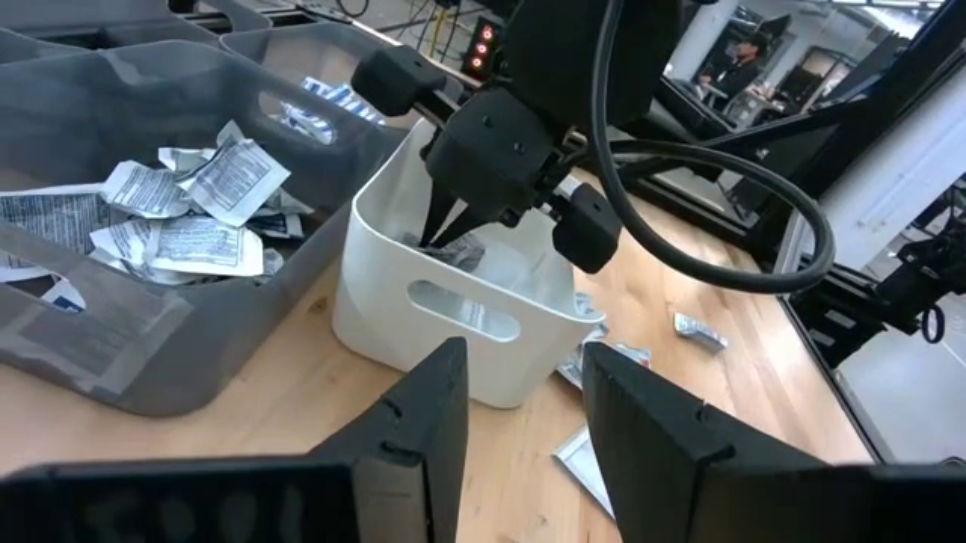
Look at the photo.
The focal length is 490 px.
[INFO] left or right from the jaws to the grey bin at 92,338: left
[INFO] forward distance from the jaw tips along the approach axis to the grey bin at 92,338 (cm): 5.6
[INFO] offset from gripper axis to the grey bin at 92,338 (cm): 15.0 to the left, then 2.4 down
